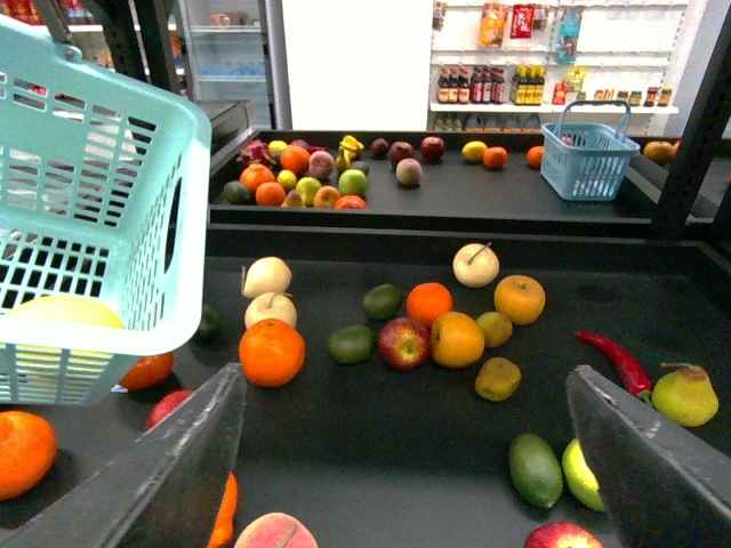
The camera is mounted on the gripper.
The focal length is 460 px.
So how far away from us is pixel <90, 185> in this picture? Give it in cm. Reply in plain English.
The camera sees pixel <90, 185> at a depth of 48.7 centimeters.
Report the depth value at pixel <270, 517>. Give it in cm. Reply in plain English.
The distance from the camera to pixel <270, 517> is 45.4 centimeters.
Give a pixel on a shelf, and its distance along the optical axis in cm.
<456, 450>, 58.6 centimeters
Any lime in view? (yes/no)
yes
